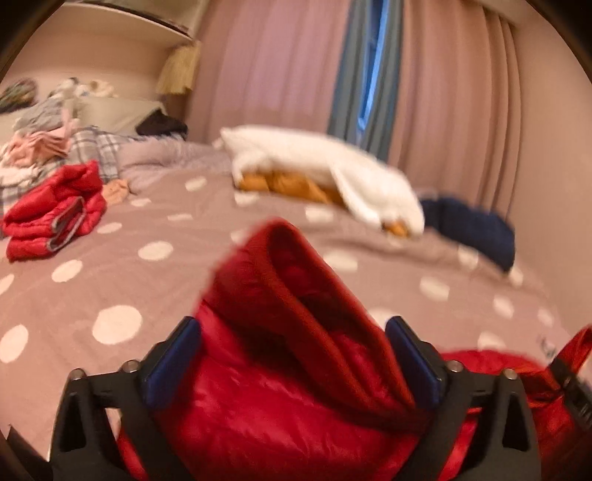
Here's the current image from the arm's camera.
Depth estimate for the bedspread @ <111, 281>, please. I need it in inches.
Around 10 in.

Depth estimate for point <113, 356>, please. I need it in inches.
Around 6 in.

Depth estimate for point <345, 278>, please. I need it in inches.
Around 15 in.

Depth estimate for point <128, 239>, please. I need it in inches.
Around 15 in.

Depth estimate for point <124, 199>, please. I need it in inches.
Around 22 in.

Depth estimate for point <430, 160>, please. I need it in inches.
Around 41 in.

